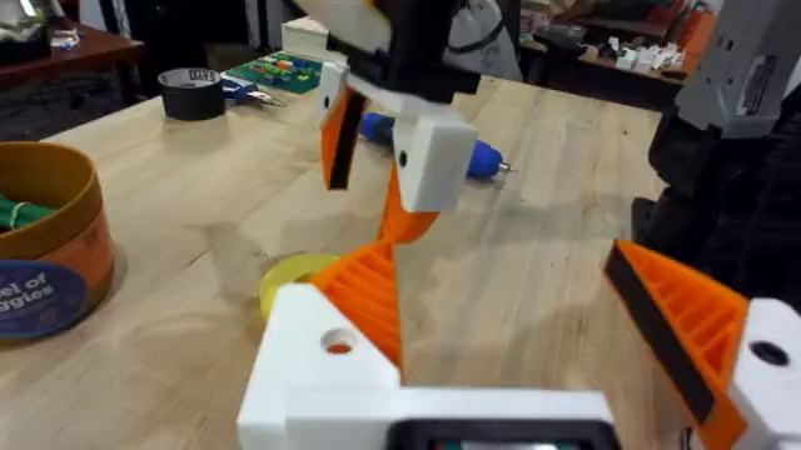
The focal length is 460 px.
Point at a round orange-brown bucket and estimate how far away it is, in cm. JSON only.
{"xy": [56, 251], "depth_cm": 30.0}
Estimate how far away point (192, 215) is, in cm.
46.8
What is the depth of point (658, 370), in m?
0.363
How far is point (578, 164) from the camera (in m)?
0.656
